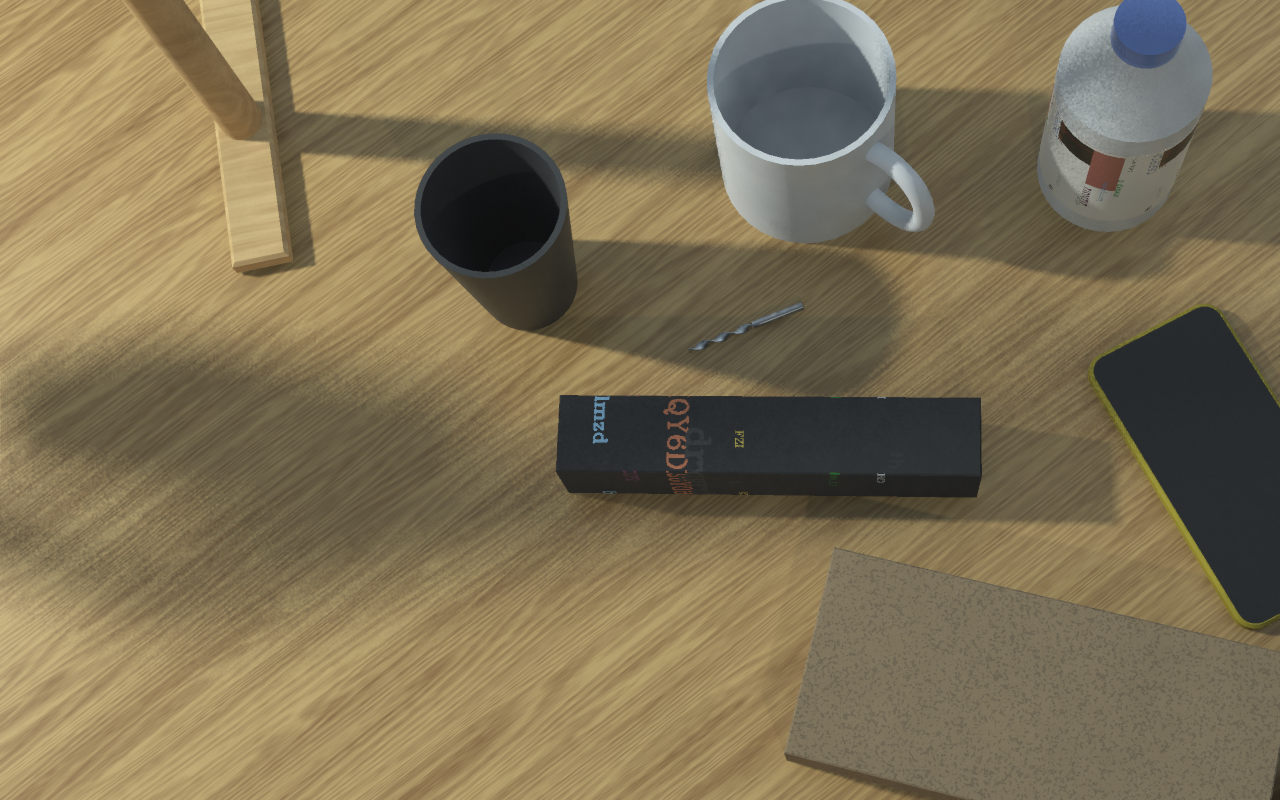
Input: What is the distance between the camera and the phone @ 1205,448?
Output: 91.6 cm.
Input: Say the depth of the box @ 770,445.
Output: 90.3 cm.
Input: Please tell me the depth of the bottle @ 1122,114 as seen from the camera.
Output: 84.8 cm.
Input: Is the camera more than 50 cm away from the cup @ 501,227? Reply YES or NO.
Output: YES.
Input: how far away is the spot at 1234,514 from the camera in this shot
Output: 90.6 cm.
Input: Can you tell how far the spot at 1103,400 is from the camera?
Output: 93.0 cm.
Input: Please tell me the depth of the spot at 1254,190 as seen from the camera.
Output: 95.7 cm.
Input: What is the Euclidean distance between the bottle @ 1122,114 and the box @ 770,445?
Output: 21.6 cm.
